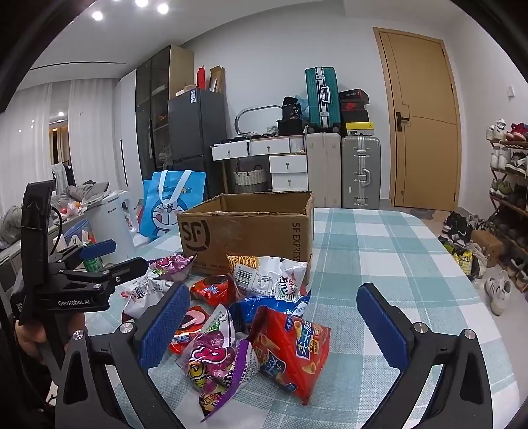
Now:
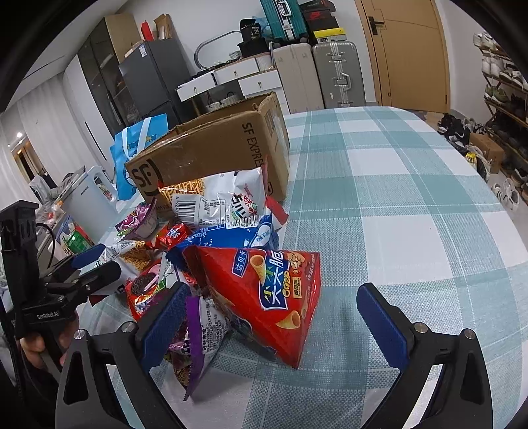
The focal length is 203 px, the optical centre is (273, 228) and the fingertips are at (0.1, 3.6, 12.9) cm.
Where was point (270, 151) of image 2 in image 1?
[307, 248]
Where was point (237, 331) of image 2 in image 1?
[262, 373]
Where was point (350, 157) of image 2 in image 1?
[361, 258]
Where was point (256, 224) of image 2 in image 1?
[295, 300]
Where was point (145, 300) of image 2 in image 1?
[182, 335]
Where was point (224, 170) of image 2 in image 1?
[272, 254]
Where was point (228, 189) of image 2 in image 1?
[275, 271]
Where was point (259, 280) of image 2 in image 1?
[297, 337]
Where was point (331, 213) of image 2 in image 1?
[341, 302]
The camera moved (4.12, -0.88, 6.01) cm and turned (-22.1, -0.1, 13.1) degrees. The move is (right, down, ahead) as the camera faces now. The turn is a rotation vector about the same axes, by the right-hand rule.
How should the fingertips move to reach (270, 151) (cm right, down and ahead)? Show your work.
Same point in image 1: (307, 248)
Lens distortion: small
With the camera's turn undone = (307, 248) rotated by (22.1, 0.1, -13.1) degrees = (303, 160)
Parallax in x = 303 - 270 = 33 px
Pixels from centre = 303 - 273 = 30 px
Depth = (focal length * move right - pixels from centre * move ahead) / parallax = (203 * 4.12 - 30 * 6.01) / 33 = (836.36 - 180.3) / 33 = 656.06 / 33 = 19.9 cm
Right of the camera: about -0.3 cm
Down from the camera: about -8.0 cm
From the fingertips = (right, down, depth) - fingertips = (-0.3, -8.0, 19.9) - (0.1, 3.6, 12.9) = (-0.4, -11.6, 7.0) cm
Between the fingers? no
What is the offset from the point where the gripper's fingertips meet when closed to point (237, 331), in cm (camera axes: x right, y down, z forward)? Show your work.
Same point in image 1: (262, 373)
Lens distortion: too large to triangulate
Depth by eye: about 14.0 cm
Right of the camera: about -2.8 cm
Down from the camera: about 7.9 cm
From the fingertips = (right, down, depth) - fingertips = (-2.8, 7.9, 14.0) - (0.1, 3.6, 12.9) = (-2.9, 4.3, 1.1) cm
Between the fingers? no
